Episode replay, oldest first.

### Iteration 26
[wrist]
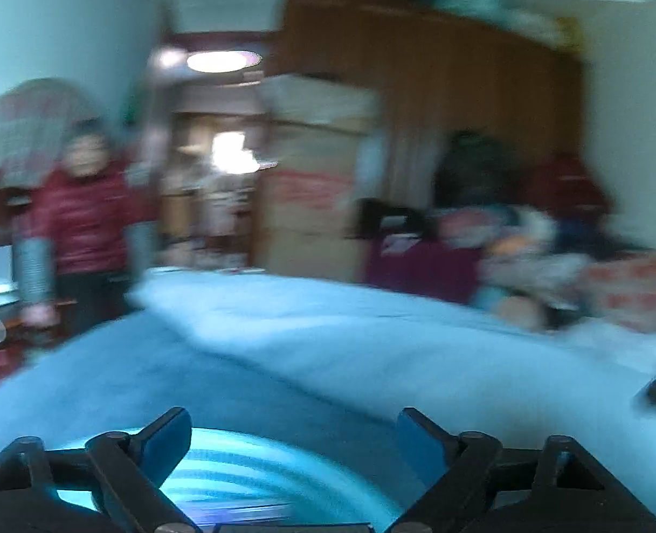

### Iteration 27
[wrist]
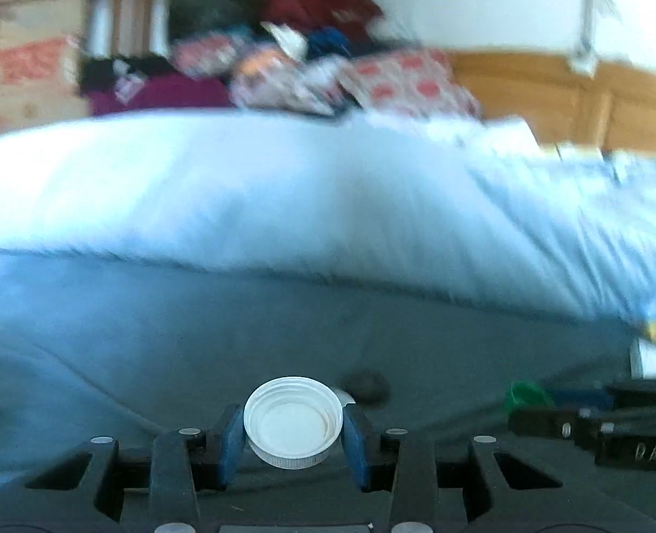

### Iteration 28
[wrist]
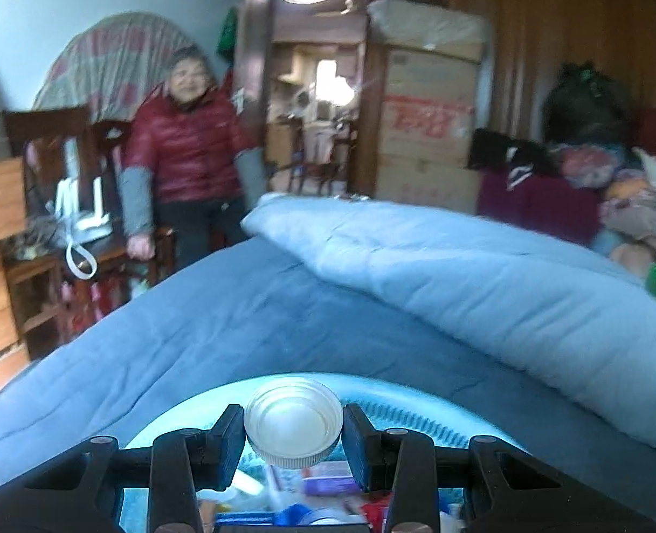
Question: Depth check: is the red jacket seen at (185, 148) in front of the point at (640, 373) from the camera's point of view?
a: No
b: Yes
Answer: a

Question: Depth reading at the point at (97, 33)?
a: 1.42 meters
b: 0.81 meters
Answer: a

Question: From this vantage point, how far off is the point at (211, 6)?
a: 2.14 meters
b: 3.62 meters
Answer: a

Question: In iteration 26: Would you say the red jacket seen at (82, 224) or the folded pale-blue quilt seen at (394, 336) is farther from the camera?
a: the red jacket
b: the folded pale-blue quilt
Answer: a

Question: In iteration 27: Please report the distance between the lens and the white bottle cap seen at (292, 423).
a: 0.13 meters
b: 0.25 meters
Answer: a

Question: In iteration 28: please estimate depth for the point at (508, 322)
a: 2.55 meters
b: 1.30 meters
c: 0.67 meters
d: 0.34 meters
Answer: c

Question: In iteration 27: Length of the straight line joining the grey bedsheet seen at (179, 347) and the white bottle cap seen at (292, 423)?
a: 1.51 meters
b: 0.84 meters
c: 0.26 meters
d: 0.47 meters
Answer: c

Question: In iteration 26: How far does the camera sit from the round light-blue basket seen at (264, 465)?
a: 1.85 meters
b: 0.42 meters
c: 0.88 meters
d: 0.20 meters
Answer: b

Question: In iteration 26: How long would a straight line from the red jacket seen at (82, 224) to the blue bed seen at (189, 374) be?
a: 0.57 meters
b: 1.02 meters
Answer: b

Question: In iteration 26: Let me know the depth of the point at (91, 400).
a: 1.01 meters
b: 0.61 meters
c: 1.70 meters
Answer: b

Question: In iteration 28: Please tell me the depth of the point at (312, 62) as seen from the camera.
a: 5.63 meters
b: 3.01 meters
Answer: b

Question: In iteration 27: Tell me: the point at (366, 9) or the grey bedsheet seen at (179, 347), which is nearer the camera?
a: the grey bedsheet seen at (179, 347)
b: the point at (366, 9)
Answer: a

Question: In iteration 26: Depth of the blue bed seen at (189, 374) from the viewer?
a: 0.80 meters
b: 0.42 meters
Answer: a

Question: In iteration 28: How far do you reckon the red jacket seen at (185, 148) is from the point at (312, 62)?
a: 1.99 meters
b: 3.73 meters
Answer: a

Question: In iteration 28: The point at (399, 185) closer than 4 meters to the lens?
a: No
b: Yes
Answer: b

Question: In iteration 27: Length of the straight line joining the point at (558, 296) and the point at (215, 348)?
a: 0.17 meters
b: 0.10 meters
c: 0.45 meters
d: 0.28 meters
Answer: c

